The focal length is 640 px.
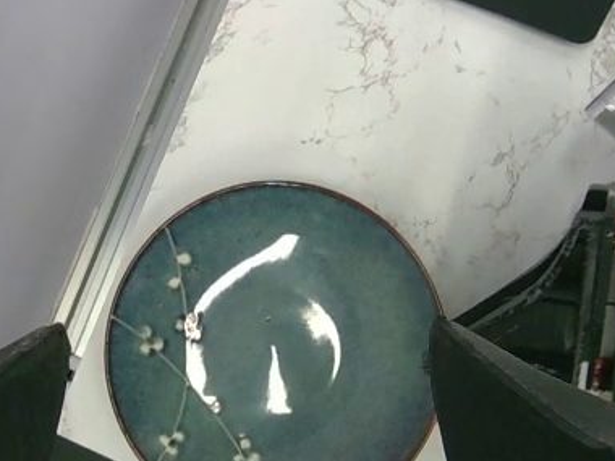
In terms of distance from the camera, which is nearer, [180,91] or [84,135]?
[84,135]

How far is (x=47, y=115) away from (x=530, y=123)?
0.311 metres

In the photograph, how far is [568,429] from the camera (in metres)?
0.086

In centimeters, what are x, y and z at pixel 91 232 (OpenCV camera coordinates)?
(-16.7, 0.1, 47.7)

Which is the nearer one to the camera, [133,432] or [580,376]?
[580,376]

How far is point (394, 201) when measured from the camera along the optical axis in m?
0.427

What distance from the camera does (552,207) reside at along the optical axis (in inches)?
16.44

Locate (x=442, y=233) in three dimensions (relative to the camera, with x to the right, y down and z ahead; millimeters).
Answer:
(86, 2, 419)

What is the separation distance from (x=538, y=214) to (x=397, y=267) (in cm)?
10.0

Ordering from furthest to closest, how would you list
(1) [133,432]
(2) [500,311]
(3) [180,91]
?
(3) [180,91], (1) [133,432], (2) [500,311]

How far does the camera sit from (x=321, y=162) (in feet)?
1.432

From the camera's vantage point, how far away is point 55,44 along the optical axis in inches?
14.90

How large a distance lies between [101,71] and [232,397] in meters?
0.240

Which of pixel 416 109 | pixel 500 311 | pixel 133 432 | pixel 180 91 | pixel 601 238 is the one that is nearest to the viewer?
pixel 601 238

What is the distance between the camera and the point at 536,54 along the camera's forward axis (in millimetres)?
439

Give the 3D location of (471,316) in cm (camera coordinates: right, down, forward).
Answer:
(9.9, 5.2, 39.3)

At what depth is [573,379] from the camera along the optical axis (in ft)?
1.012

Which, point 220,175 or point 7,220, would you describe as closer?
point 7,220

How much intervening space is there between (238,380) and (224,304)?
5.0 cm

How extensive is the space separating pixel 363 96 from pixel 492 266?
0.143 m

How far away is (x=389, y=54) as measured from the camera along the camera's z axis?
1.469ft

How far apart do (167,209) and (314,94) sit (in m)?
0.130

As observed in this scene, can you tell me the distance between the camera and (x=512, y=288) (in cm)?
38.2
